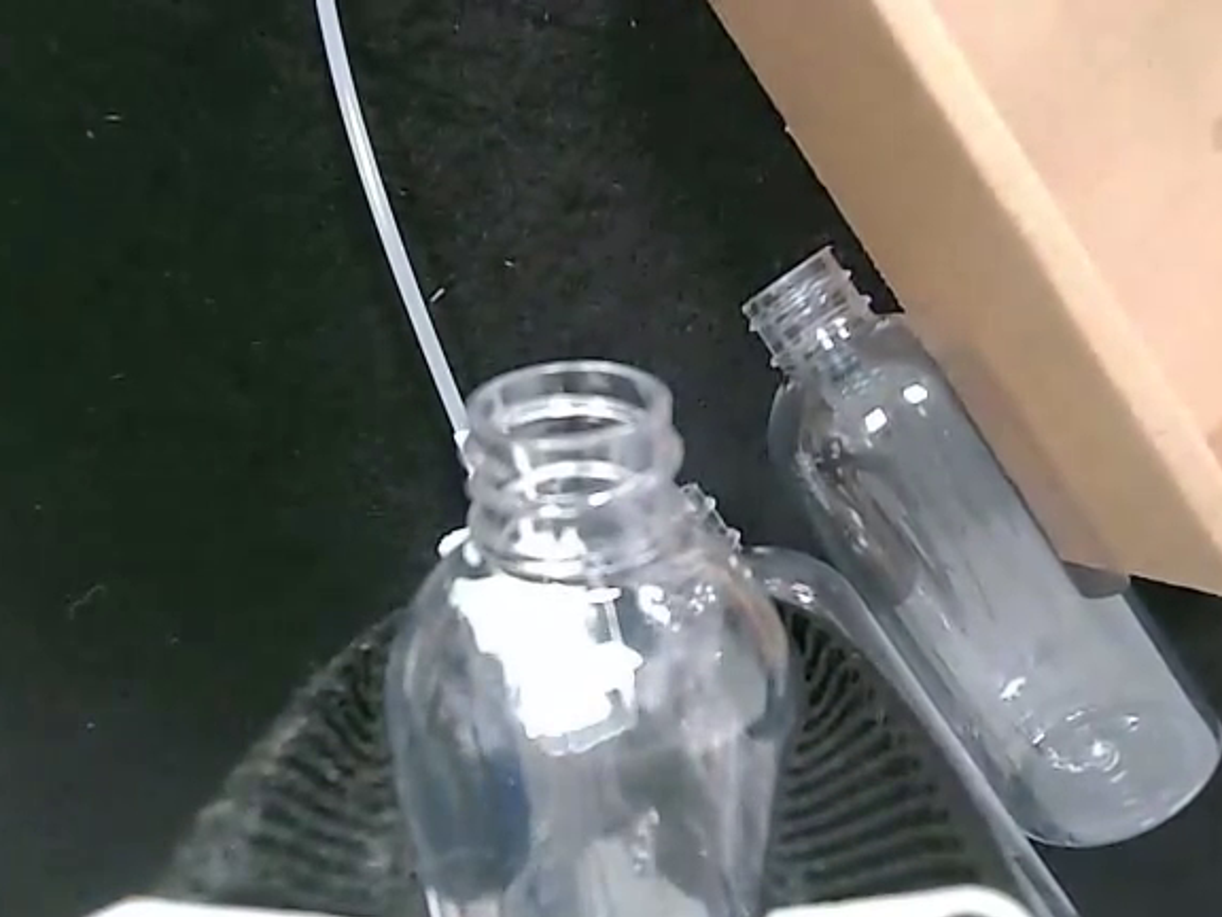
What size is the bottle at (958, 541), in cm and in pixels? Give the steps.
Physical size ≈ 11.4 cm
Endpoints: (777, 283), (1156, 824)
Size in pixels = √((1156 - 777)² + (824 - 283)²) = 661 px
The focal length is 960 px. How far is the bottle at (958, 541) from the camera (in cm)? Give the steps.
Depth = focal length · physical size / size in pixels = 960 · 11.4 / 661 = 16.6 cm
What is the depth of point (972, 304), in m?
0.152
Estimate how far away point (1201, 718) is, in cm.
16.6
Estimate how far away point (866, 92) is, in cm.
14.1
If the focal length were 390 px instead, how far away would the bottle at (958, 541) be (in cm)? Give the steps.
Depth = focal length · physical size / size in pixels = 390 · 11.4 / 661 = 6.7 cm
